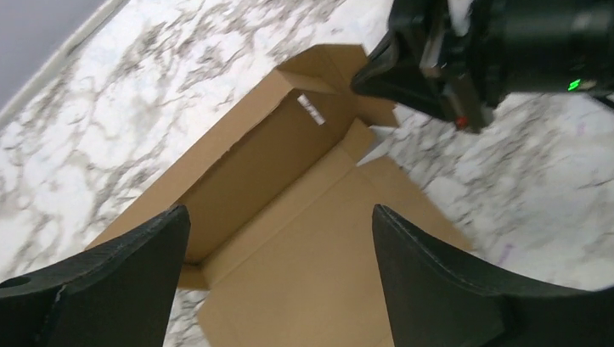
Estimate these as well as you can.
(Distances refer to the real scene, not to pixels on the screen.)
point (121,286) ↔ point (419,39) distance: 15 cm
greater camera distance (point (552,334), point (422,53)): Point (422,53)
depth reading for point (419,39): 16 cm
depth reading for point (213,326): 37 cm
